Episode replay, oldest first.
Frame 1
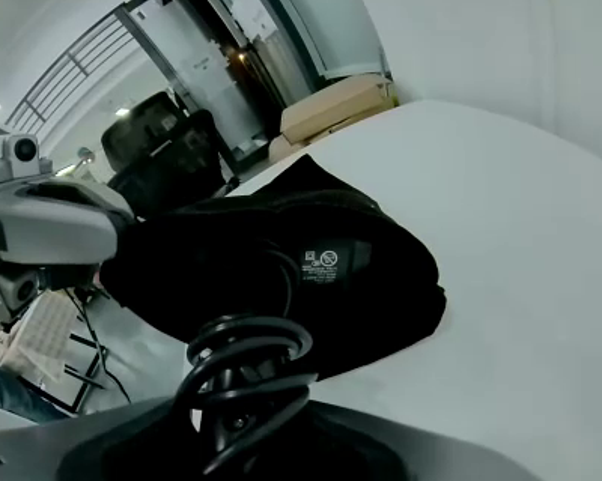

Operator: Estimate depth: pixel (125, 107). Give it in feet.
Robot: 9.9 ft
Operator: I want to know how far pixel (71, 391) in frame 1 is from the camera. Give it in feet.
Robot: 3.5 ft
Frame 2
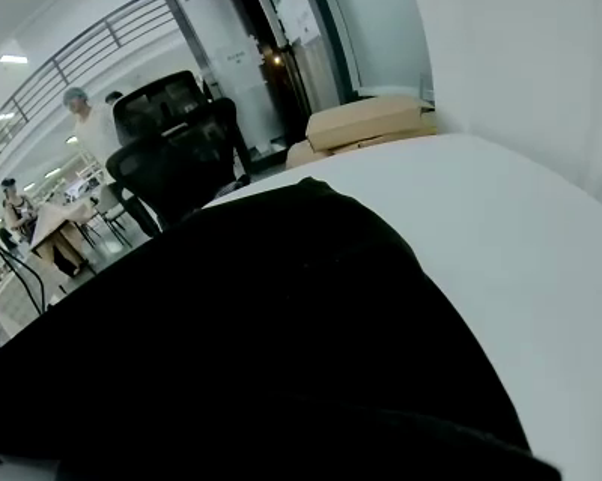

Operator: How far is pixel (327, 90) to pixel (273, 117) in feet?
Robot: 4.2 ft
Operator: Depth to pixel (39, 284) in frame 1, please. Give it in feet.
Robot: 0.3 ft
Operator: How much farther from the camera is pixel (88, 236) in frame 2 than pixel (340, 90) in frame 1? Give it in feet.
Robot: 6.2 ft
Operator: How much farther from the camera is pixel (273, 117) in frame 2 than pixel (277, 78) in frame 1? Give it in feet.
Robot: 3.0 ft
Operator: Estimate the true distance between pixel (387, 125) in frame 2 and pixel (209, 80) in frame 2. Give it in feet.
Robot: 8.6 ft
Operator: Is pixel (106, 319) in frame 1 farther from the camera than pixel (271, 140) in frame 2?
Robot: No
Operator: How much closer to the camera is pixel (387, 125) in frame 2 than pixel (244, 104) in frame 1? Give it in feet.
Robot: 7.1 ft
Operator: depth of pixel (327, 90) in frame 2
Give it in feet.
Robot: 5.6 ft
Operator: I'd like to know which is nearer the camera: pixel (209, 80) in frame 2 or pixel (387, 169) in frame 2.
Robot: Pixel (387, 169) in frame 2
